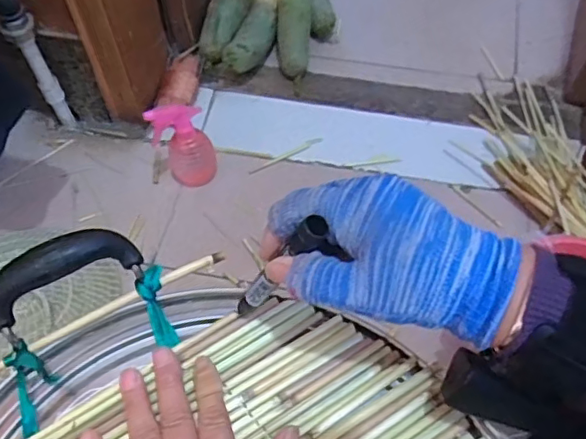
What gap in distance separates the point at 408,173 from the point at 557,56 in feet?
1.335

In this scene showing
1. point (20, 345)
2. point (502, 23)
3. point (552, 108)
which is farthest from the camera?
point (502, 23)

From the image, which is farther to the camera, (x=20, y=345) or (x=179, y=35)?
(x=179, y=35)

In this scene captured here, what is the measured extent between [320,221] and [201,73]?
92.1cm

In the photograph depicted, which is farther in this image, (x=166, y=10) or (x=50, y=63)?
(x=166, y=10)

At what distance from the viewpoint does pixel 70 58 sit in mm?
984

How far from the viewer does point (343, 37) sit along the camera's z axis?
3.992 ft

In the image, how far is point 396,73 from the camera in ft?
3.866

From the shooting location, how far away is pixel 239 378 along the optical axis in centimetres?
36.3

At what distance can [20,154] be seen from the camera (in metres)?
1.041

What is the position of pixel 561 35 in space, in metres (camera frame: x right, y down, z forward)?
(0.543, -0.370, 1.185)

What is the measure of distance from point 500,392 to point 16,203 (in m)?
0.921

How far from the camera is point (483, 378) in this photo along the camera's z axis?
0.304 m

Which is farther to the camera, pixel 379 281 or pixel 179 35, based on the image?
pixel 179 35

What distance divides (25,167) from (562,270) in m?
0.983

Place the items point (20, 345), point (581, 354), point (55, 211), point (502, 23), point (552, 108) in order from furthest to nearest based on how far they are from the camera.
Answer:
point (502, 23)
point (552, 108)
point (55, 211)
point (20, 345)
point (581, 354)

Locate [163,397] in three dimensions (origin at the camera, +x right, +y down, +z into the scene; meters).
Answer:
(-0.080, 0.110, 0.340)

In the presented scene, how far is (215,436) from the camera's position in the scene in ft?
1.052

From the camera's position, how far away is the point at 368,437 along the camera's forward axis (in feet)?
1.118

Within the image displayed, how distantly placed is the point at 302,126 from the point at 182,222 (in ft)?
0.943

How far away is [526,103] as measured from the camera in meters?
1.094

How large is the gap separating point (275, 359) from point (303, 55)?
840 mm

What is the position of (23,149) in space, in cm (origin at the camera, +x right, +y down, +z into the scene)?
(-50.0, -12.9, 104.9)
